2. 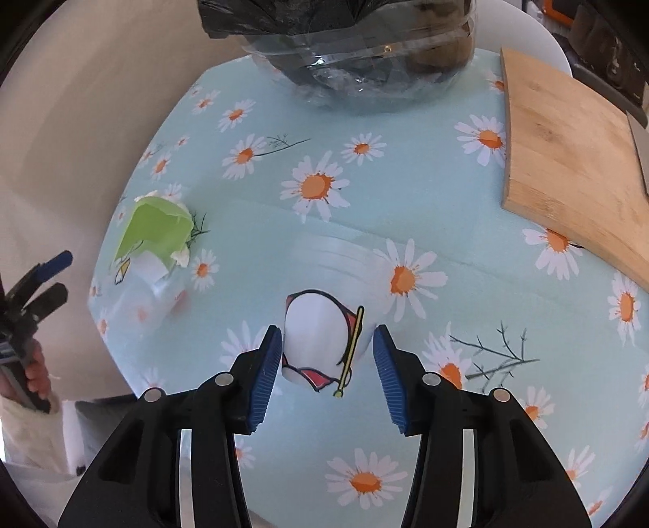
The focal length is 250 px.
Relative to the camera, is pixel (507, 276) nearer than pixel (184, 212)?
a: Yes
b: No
a
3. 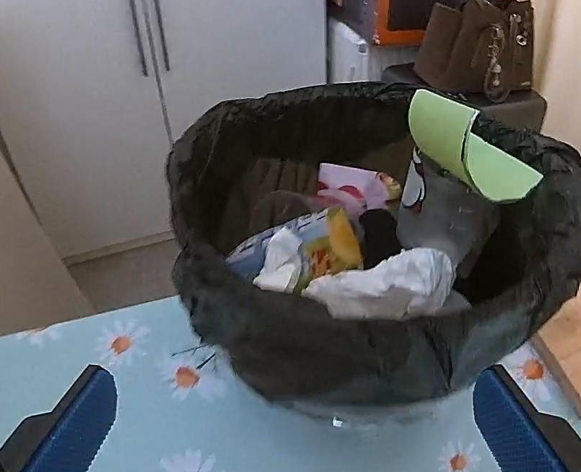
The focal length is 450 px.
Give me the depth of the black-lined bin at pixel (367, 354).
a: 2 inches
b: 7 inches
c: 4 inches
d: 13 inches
b
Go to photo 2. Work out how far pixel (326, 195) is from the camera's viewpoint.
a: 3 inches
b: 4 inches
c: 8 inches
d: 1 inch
c
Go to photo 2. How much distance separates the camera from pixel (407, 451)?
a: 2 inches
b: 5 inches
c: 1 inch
b
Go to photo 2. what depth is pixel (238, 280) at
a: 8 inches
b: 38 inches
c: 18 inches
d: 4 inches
a
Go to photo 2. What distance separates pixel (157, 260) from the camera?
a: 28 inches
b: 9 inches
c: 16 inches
b
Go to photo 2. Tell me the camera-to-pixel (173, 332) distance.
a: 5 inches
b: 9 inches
b
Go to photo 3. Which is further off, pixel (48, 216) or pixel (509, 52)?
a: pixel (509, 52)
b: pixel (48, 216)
b
